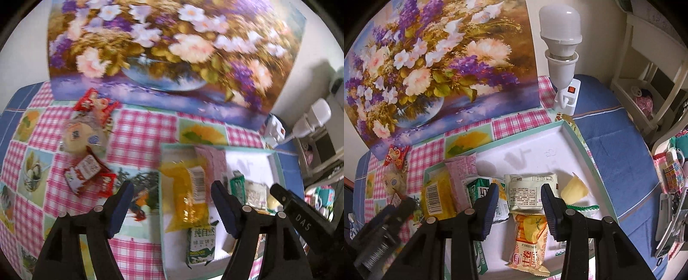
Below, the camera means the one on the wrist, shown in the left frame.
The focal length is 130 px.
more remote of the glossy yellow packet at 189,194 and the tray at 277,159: the tray
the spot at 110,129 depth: 0.240 metres
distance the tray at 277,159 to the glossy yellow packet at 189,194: 0.269 metres
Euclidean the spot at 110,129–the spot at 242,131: 0.312 metres
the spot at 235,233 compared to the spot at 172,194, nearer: the spot at 235,233
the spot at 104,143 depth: 0.225 metres
